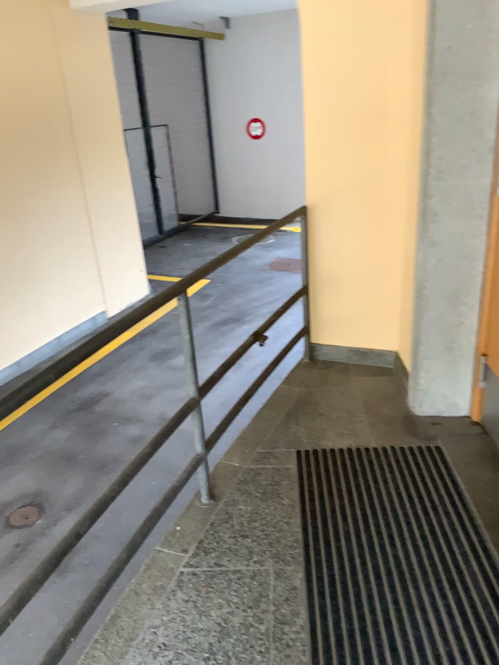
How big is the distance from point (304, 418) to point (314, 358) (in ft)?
2.18

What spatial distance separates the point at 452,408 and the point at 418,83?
61.0 inches

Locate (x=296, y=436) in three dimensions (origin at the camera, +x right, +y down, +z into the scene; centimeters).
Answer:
(23, 53, 262)

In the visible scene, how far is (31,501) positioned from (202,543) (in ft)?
7.00

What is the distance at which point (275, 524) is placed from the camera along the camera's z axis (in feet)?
6.82

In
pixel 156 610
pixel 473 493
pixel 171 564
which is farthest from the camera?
pixel 473 493

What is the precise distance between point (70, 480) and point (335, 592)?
8.41 feet

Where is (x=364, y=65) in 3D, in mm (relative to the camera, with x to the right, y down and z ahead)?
(563, -1269, 2689)

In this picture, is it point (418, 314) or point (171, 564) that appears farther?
point (418, 314)

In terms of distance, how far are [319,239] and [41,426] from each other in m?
2.88

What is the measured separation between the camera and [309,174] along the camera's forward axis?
9.79 ft

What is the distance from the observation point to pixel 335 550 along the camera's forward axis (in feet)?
6.36

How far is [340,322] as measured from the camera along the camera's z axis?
129 inches

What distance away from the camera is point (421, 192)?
2.39m

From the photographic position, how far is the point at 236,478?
236 cm

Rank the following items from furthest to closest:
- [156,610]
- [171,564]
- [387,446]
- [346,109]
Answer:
[346,109], [387,446], [171,564], [156,610]

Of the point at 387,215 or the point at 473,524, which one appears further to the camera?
the point at 387,215

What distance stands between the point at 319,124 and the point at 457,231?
39.0 inches

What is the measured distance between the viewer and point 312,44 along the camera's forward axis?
2736mm

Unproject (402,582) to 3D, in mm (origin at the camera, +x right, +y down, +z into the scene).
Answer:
(502, 835, 1795)

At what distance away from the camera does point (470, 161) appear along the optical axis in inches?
85.7

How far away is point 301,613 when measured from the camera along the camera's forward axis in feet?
5.63

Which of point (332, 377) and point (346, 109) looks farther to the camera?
point (332, 377)
